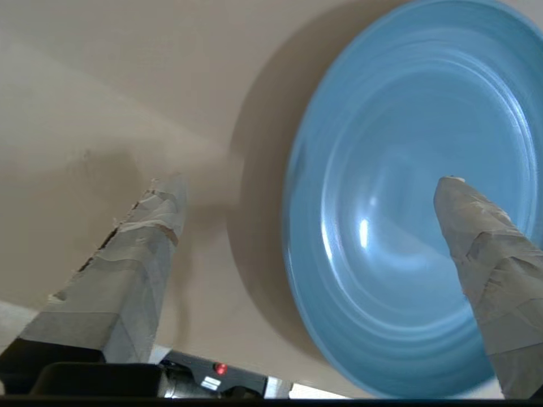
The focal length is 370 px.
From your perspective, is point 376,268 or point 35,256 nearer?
point 35,256

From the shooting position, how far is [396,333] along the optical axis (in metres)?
0.195

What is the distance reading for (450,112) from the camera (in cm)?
20.1

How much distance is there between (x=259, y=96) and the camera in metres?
0.167

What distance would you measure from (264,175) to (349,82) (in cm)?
5.9

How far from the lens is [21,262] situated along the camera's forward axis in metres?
0.140

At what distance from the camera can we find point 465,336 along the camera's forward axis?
0.209 metres

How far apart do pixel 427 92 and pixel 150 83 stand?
13.9cm

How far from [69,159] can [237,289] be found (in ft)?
0.293

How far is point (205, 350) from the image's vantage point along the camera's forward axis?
169 millimetres

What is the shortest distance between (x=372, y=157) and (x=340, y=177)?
0.85 inches

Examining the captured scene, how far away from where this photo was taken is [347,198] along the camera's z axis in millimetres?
184

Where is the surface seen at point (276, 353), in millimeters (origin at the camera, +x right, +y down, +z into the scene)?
(3, 75, 183)

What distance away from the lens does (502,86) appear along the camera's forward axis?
8.22 inches

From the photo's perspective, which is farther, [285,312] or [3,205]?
[285,312]

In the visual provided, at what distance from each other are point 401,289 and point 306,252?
0.232ft

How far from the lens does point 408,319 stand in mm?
202

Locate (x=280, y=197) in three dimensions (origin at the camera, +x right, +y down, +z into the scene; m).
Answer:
(0.005, -0.003, 0.175)

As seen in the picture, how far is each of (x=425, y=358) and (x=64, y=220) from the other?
0.617ft

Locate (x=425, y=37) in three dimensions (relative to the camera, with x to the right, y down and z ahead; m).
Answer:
(0.076, -0.083, 0.180)

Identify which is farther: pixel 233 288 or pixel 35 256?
pixel 233 288
